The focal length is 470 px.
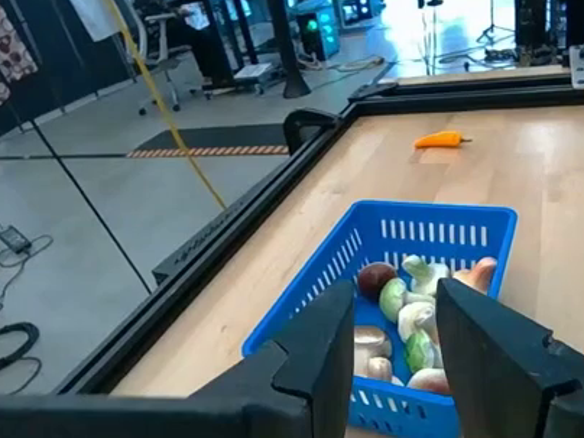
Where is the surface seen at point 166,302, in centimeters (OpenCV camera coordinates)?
(-9.2, 6.3, 36.4)

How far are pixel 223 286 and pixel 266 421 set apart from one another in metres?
0.36

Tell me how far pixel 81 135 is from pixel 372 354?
177.57 inches

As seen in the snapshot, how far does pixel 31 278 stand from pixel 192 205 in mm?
795

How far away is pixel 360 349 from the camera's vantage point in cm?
26.2

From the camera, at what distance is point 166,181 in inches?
115.33

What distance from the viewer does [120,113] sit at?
469.1 cm

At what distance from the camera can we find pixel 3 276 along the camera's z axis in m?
2.42

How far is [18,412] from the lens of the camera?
0.123 feet

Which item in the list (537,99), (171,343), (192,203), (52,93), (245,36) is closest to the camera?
(171,343)

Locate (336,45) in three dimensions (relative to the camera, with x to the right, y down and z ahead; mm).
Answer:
(445, -1724, 4660)

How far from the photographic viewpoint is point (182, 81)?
501.6 cm

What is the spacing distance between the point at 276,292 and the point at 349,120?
0.35 metres

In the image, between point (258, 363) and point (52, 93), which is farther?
point (52, 93)

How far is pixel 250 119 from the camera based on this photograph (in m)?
3.59

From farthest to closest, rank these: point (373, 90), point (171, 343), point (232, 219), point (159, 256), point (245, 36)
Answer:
point (245, 36) > point (159, 256) > point (373, 90) > point (232, 219) > point (171, 343)

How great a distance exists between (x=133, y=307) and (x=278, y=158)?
4.074 ft

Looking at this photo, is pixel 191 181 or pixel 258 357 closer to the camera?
pixel 258 357

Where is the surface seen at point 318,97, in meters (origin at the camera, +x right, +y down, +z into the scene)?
(0.211, -0.924, 3.589)

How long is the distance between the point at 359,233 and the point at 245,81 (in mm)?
4081

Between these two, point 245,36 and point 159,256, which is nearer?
point 159,256

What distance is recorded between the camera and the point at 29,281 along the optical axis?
230.4cm

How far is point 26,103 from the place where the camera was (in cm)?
456.1
